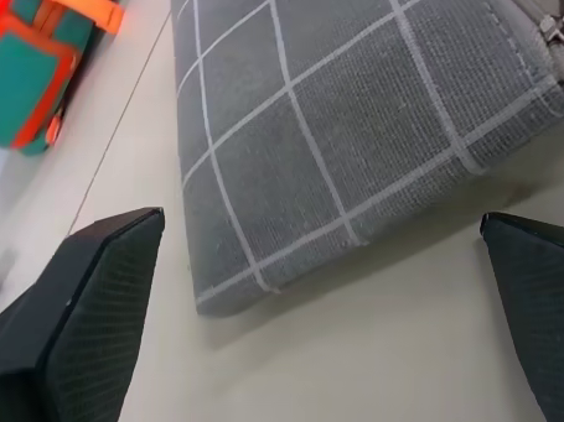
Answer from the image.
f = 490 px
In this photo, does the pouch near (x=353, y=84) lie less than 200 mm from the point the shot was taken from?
yes

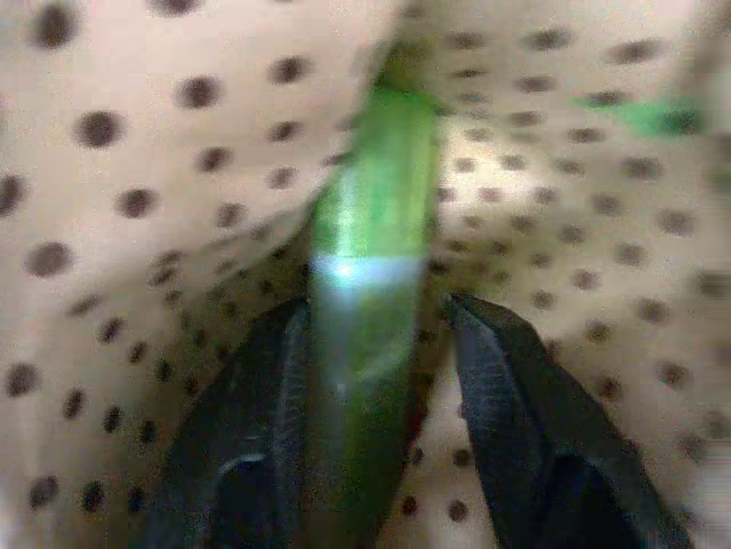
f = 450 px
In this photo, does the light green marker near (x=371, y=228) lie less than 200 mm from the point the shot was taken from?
yes

